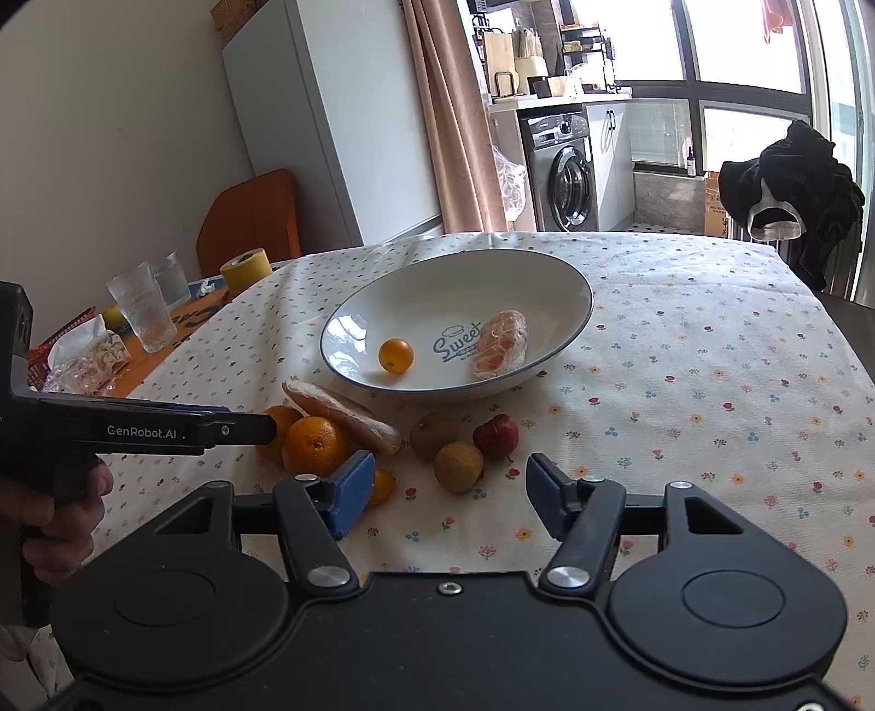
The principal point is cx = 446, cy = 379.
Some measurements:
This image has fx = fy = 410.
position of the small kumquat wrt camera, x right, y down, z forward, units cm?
(-3.8, -0.5, 29.1)
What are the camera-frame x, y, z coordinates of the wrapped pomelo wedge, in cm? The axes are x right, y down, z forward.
(3.4, -1.2, 26.9)
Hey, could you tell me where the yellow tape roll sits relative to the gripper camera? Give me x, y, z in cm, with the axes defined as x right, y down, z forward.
(-31.2, -14.2, 56.3)
